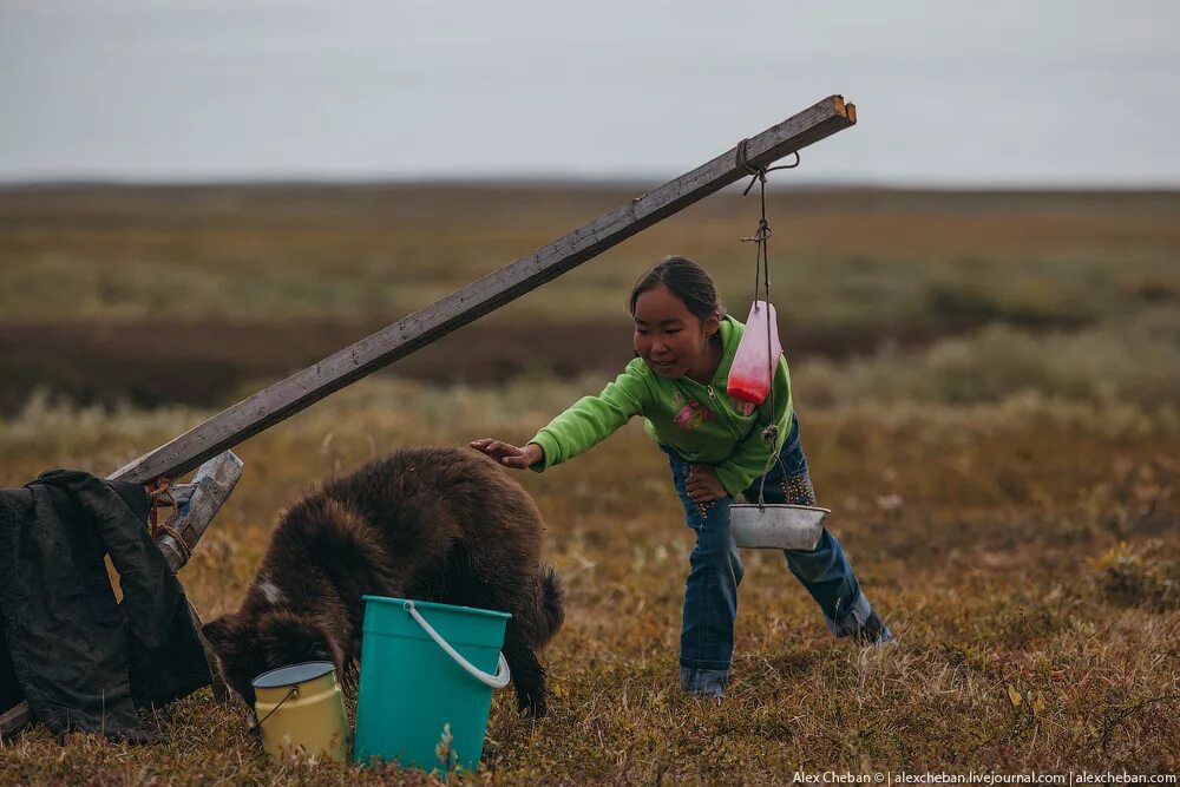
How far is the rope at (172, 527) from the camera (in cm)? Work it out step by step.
Edge pixels: (172, 481), (175, 571)
Real size ≈ 39.8 cm
Size in pixels = sqrt((175 - 172)^2 + (571 - 481)^2) = 90 px
Focal length ≈ 2530 px
Distance from the camera = focal length * real size / size in pixels = 2530 * 39.8 / 90 = 1118.8 cm
